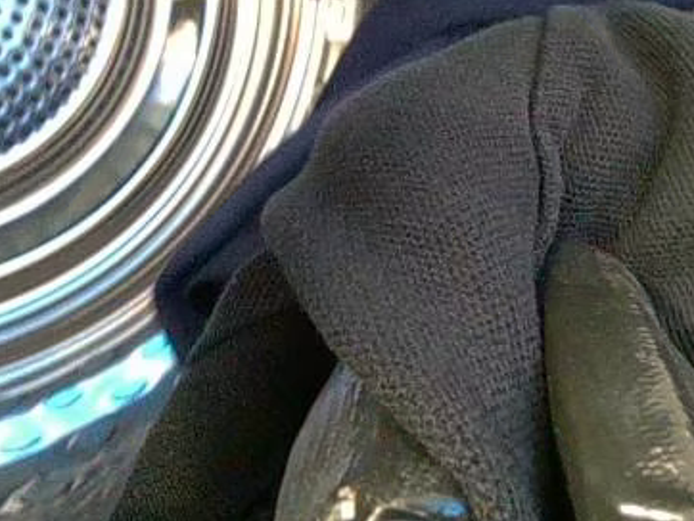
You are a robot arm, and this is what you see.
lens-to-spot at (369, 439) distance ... 6.4 centimeters
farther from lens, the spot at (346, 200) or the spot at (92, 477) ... The spot at (92, 477)
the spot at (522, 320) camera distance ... 7.2 centimeters
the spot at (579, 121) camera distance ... 9.4 centimeters
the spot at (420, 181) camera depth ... 7.7 centimeters
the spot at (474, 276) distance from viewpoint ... 7.2 centimeters
